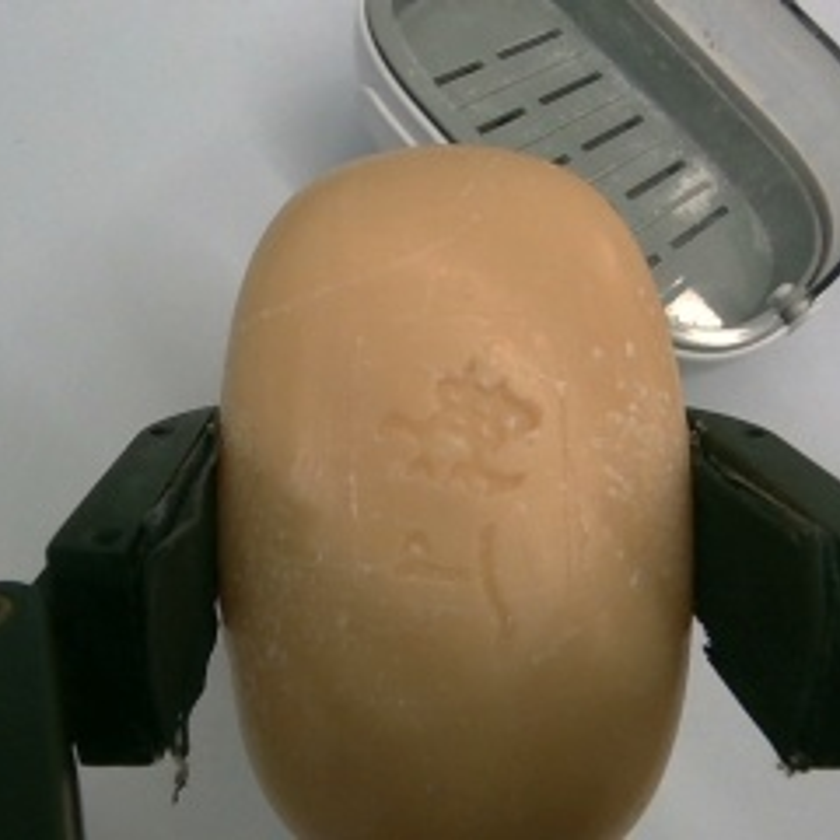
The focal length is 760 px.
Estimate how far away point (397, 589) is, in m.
0.072
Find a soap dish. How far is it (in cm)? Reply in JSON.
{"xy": [698, 99], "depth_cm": 19.7}
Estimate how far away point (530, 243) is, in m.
0.078
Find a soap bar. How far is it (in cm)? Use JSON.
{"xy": [453, 435], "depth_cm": 7.2}
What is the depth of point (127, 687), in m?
0.069
